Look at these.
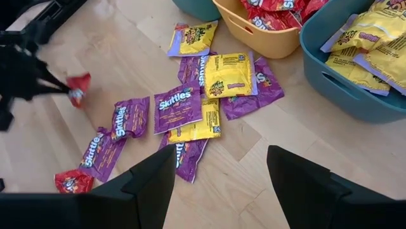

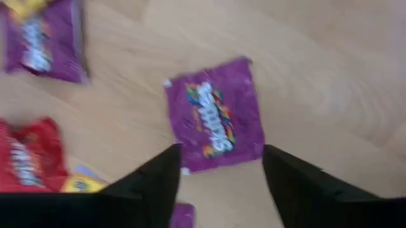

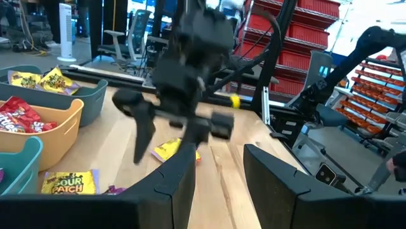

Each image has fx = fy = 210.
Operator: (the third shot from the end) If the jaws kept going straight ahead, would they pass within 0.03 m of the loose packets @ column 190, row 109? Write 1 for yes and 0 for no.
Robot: 0
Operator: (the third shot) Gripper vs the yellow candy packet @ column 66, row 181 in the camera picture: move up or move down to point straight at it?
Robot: Down
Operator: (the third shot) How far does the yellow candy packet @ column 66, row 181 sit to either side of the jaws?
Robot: Left: 0.210 m
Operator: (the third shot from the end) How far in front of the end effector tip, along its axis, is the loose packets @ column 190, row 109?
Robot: 0.197 m
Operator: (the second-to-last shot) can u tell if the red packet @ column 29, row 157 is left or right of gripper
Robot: Left
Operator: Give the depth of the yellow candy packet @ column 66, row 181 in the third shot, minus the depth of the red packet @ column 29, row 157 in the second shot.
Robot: 0.106 m
